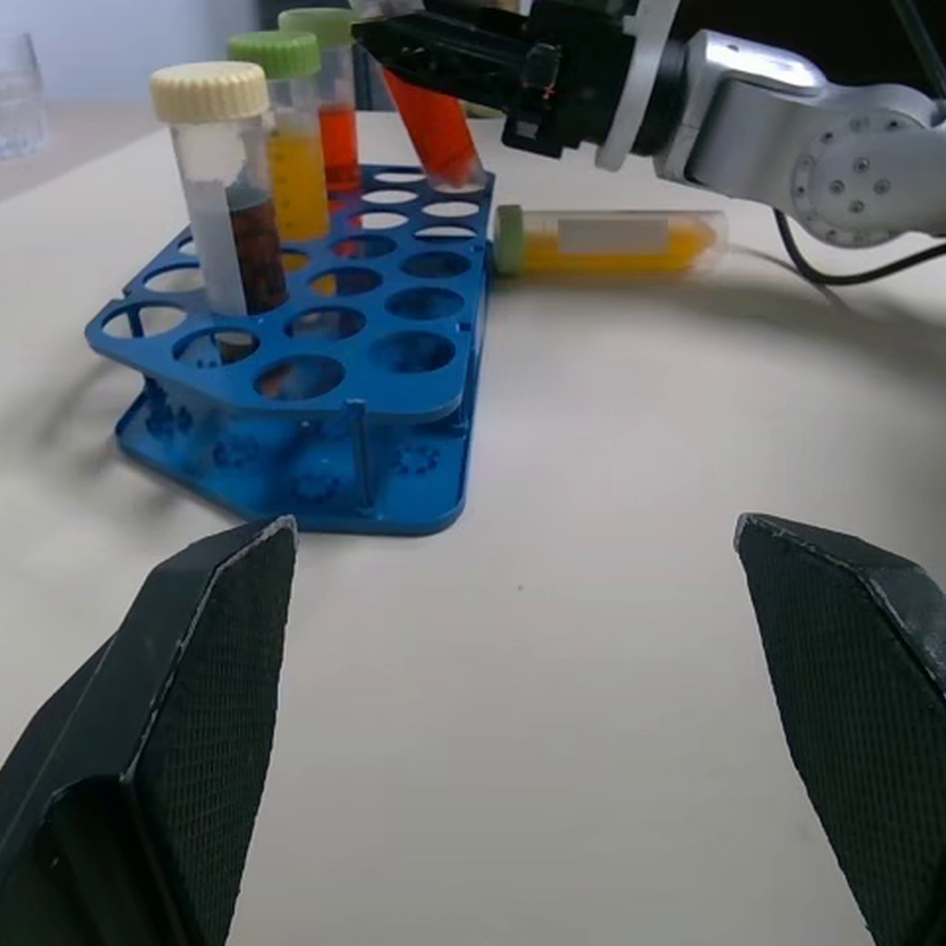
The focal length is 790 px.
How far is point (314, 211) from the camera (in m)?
0.33
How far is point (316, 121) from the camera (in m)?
0.31
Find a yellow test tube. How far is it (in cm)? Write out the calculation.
Position in the image: (572, 245)
Edges: (608, 276), (610, 211)
Span in pixels = √((610 - 608)² + (276 - 211)²) = 65 px
Physical span ≈ 3.2 cm
Depth = focal length × physical span / span in pixels = 790 × 3.2 / 65 = 38.9 cm
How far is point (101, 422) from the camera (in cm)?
30.9
